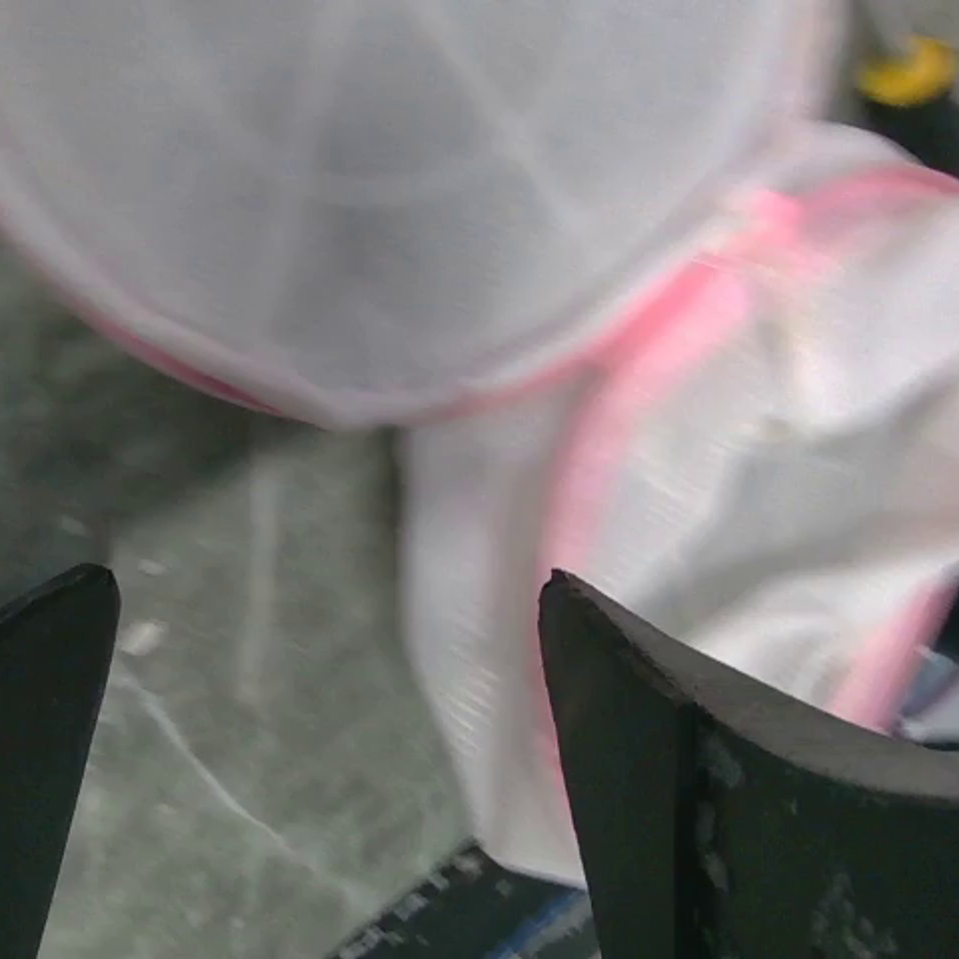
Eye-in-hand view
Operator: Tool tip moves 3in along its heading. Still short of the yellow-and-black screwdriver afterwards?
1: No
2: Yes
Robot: 2
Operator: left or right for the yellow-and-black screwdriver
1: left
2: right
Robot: 2
